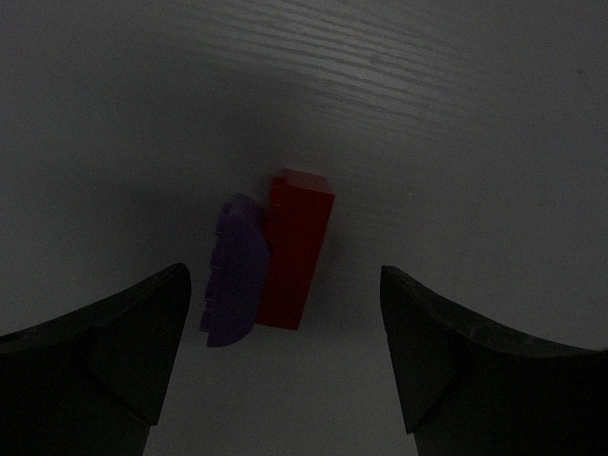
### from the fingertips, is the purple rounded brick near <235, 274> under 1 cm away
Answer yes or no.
No.

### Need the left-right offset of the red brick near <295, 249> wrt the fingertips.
For the red brick near <295, 249>: 0.5 cm to the right.

